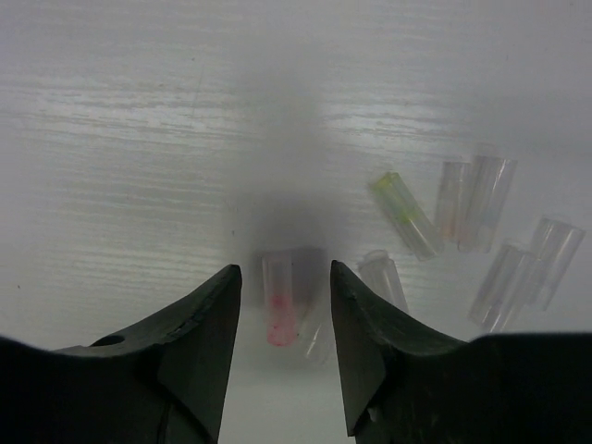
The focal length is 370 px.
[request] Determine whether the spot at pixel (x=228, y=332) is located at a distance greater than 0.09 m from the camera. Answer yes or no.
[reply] yes
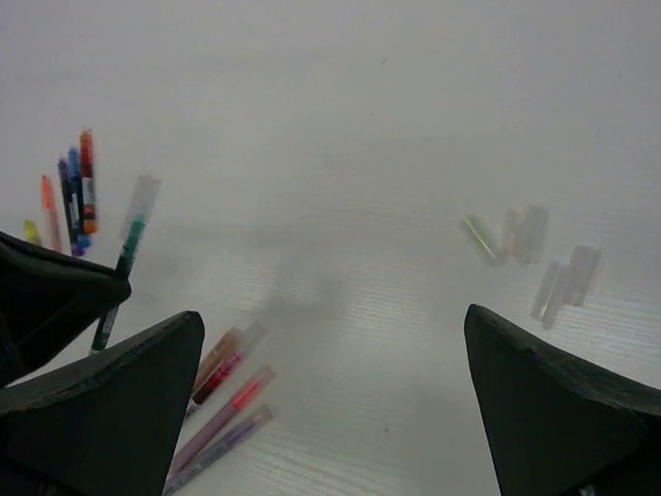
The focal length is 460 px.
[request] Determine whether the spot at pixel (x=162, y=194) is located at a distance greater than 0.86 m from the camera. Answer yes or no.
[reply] no
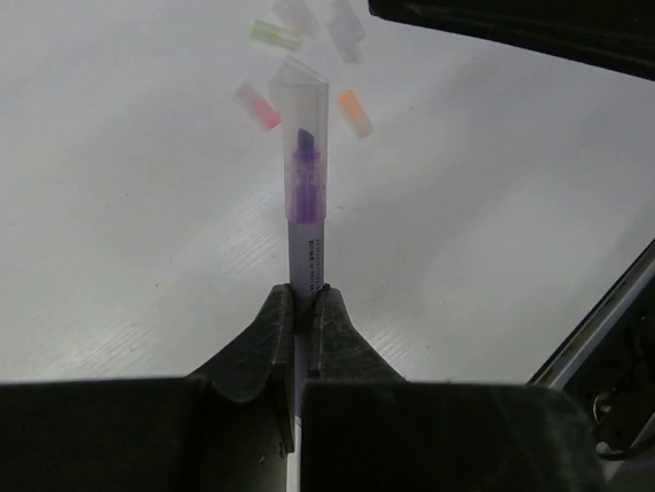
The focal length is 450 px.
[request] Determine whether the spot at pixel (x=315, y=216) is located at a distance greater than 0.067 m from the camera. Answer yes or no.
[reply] yes
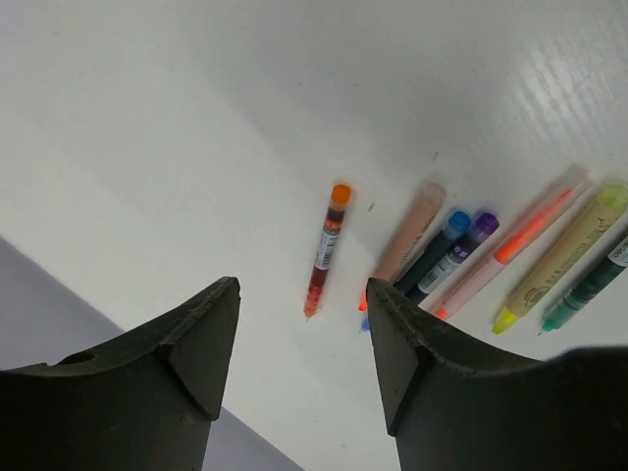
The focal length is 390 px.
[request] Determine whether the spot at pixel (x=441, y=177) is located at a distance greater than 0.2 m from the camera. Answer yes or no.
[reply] no
